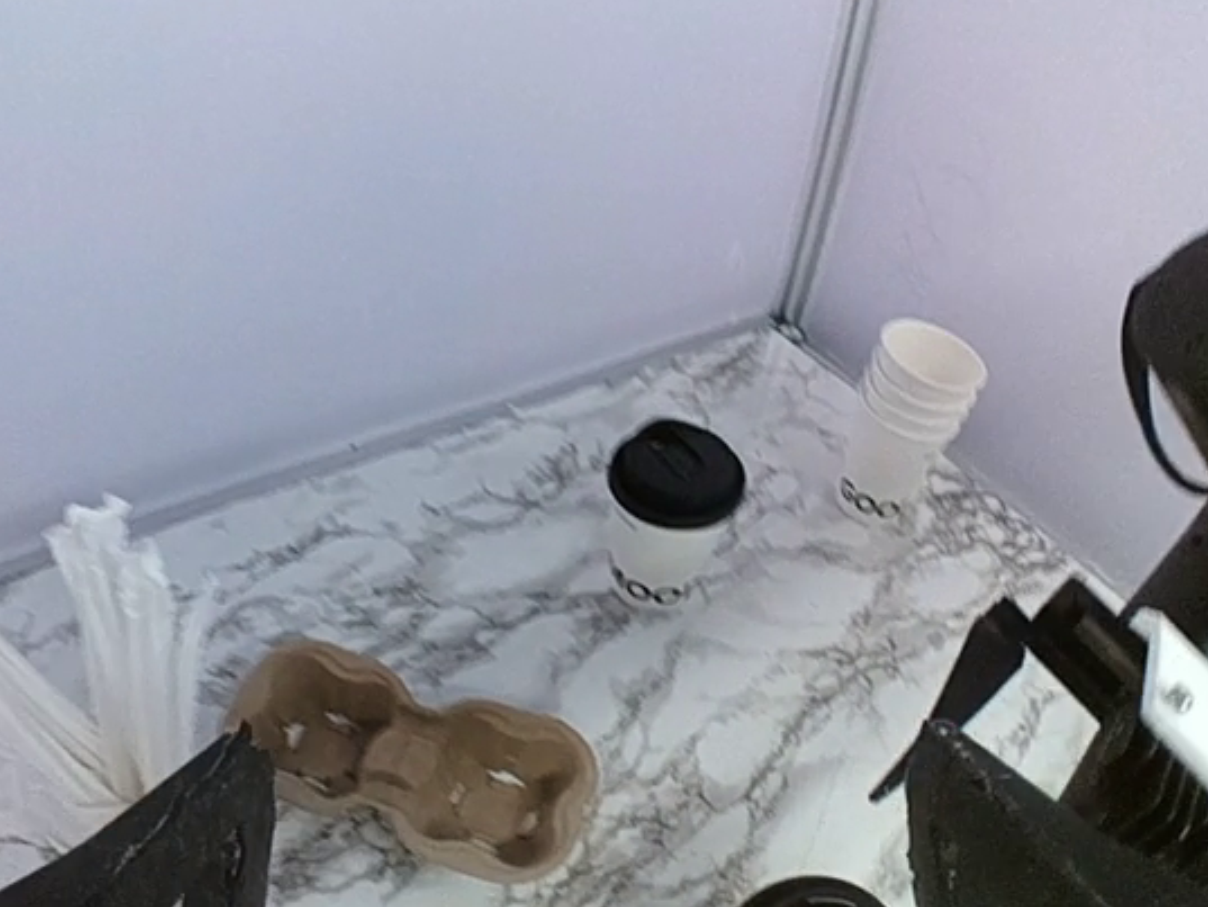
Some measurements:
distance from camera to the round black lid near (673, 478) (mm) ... 466
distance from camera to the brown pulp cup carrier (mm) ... 407
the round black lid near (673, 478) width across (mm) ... 86
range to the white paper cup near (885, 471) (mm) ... 574
